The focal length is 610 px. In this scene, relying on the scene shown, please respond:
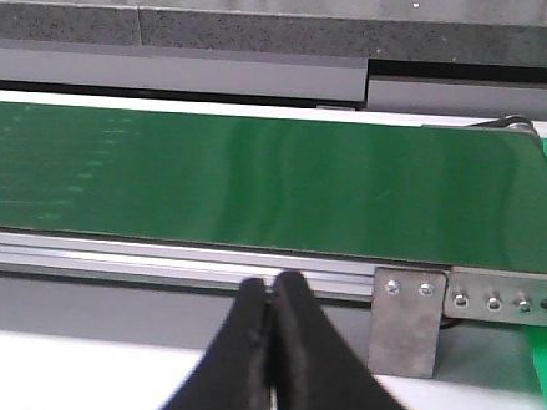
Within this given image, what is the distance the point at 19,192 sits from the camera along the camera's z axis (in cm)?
34.6

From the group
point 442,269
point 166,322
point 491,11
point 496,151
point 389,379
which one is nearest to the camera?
point 442,269

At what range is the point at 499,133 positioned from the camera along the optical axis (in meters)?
0.402

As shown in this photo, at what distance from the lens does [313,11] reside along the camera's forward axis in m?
0.566

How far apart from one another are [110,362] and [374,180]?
17.6 centimetres

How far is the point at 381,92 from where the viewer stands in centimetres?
60.2

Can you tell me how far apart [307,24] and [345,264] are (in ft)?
1.080

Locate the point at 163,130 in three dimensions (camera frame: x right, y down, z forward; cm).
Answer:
(-7.4, -5.0, 40.9)

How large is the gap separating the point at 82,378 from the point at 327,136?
0.667ft

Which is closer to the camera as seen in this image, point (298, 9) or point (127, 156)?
point (127, 156)

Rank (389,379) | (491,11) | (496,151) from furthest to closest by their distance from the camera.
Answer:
(491,11)
(496,151)
(389,379)

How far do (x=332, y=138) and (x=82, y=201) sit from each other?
160 mm

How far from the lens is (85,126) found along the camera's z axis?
415 mm

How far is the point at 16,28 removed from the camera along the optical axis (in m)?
0.599

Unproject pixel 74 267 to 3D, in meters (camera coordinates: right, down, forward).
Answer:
(-0.104, 0.032, 0.323)

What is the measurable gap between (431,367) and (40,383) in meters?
0.199

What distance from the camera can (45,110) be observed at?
436mm

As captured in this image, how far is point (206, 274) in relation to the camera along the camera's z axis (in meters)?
0.313

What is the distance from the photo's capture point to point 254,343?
0.090 meters

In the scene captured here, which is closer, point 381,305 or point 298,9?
point 381,305

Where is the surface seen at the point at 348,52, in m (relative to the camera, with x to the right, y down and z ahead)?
(0.071, -0.144, 0.569)

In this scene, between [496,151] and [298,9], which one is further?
[298,9]

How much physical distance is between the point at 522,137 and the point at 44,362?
0.319 m
